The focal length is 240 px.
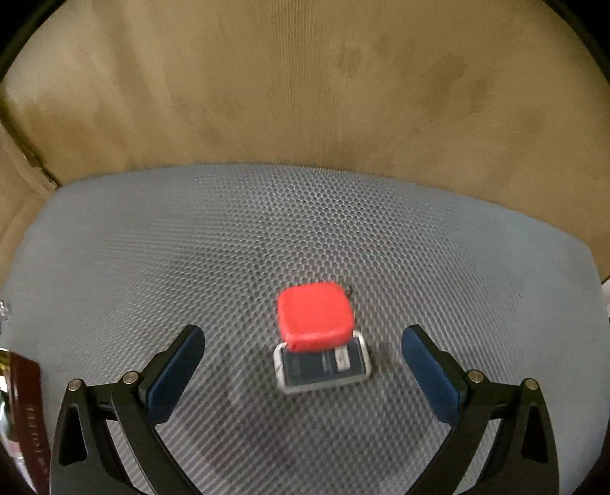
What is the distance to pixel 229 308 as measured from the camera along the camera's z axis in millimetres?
172

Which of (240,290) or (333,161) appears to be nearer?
(240,290)

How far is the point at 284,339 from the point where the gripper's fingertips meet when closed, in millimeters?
22

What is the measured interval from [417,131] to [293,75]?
0.443 feet

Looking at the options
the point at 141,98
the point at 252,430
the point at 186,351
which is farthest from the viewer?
the point at 141,98

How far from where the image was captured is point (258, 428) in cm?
12.7

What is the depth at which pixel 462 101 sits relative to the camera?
14.9cm

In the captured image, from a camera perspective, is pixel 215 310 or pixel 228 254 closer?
pixel 215 310

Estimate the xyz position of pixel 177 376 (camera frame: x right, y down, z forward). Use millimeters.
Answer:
(-51, 47, 77)

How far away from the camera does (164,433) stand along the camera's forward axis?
116mm

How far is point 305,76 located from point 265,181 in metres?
0.121

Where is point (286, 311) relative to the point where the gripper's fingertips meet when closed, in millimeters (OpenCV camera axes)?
(-11, 0, 22)

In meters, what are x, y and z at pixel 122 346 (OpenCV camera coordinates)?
(-0.156, 0.075, 0.148)

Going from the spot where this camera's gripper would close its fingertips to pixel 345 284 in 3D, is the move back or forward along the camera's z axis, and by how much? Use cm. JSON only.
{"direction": "forward", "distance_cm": 5.3}

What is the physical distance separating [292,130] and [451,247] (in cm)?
20.4

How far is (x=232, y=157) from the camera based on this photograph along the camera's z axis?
0.255m

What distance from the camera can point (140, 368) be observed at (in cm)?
14.1

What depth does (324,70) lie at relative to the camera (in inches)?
6.21

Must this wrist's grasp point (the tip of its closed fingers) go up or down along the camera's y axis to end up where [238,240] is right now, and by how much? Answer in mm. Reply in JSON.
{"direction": "up", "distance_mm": 52}

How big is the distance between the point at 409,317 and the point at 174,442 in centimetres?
20.8

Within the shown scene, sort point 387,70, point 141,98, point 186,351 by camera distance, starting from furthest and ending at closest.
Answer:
1. point 141,98
2. point 387,70
3. point 186,351

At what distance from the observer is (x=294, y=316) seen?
15.0cm

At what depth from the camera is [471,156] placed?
0.654 ft

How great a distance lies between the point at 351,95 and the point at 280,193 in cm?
12.3

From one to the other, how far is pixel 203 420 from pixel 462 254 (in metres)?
0.274

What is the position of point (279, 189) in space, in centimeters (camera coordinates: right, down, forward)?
(-2.5, -7.3, 23.7)

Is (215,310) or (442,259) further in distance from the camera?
(442,259)
